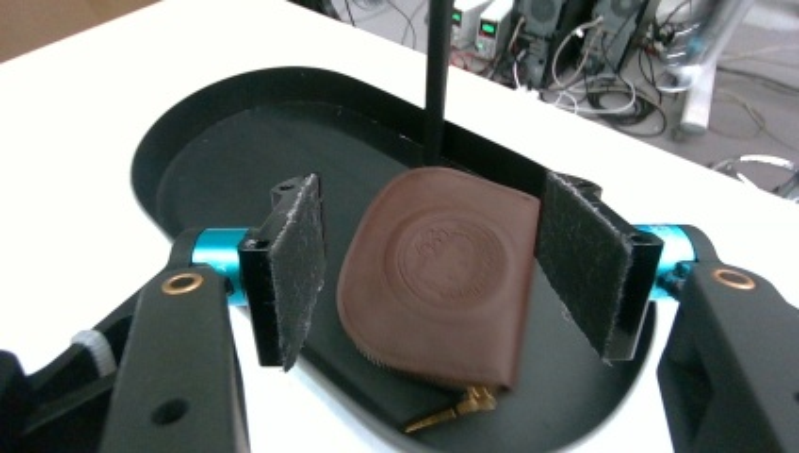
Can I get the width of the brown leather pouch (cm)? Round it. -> 8
